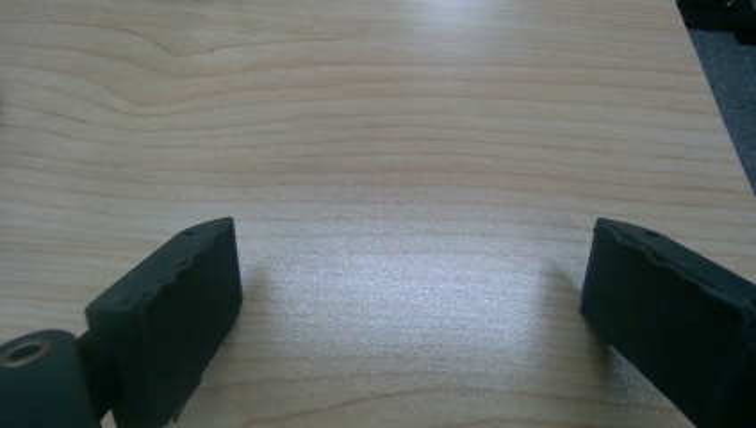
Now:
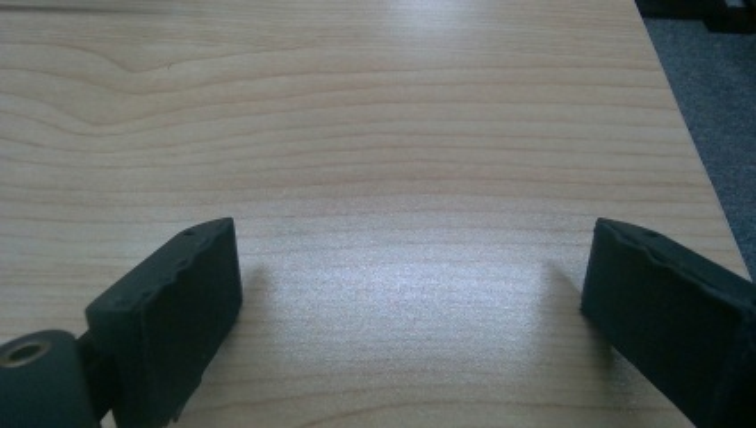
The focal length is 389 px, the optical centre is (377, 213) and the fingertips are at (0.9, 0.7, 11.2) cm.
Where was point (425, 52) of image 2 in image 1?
[464, 48]
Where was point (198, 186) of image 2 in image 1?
[239, 168]
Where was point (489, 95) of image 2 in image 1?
[527, 93]
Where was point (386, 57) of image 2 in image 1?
[425, 52]
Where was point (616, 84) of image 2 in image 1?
[656, 88]
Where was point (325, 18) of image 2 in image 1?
[365, 11]
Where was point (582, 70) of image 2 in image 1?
[622, 72]
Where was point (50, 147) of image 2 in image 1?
[98, 124]
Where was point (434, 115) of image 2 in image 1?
[471, 110]
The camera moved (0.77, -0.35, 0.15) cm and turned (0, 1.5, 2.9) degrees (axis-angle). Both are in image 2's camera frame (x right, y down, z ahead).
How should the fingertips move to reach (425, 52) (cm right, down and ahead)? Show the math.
In image 1: (464, 48)
Lens distortion: small
Without the rotation = (464, 48) rotated by (0, -1.5, -2.9) degrees = (445, 45)
Shift in x = 445 - 425 = 20 px
Pixels from centre = 445 - 377 = 68 px
Depth = (focal length * move right - pixels from centre * move ahead) / shift = (389 * 0.77 - 68 * 0.15) / 20 = (299.53 - 10.2) / 20 = 289.33 / 20 = 14.5 cm
Right of the camera = (x - centre x) * depth / focal length = (425 - 377) * 14.5 / 389 = 1.8 cm
Down from the camera = (y - centre y) * depth / focal length = (52 - 213) * 14.5 / 389 = -6.0 cm
From the fingertips = (right, down, depth) - fingertips = (1.8, -6.0, 14.5) - (0.9, 0.7, 11.2) = (0.9, -6.7, 3.3) cm
Between the fingers? no
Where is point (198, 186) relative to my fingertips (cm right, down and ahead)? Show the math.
In image 1: (239, 168)
Lens distortion: small
Without the rotation = (239, 168) rotated by (0, -1.5, -2.9) degrees = (225, 175)
Shift in x = 225 - 198 = 27 px
Pixels from centre = 225 - 377 = -152 px
Depth = (focal length * move right - pixels from centre * move ahead) / shift = (389 * 0.77 - (-152) * 0.15) / 27 = (299.53 - (-22.8)) / 27 = 322.33 / 27 = 11.9 cm
Right of the camera = (x - centre x) * depth / focal length = (198 - 377) * 11.9 / 389 = -5.5 cm
Down from the camera = (y - centre y) * depth / focal length = (186 - 213) * 11.9 / 389 = -0.8 cm
From the fingertips = (right, down, depth) - fingertips = (-5.5, -0.8, 11.9) - (0.9, 0.7, 11.2) = (-6.4, -1.5, 0.7) cm
Between the fingers? no
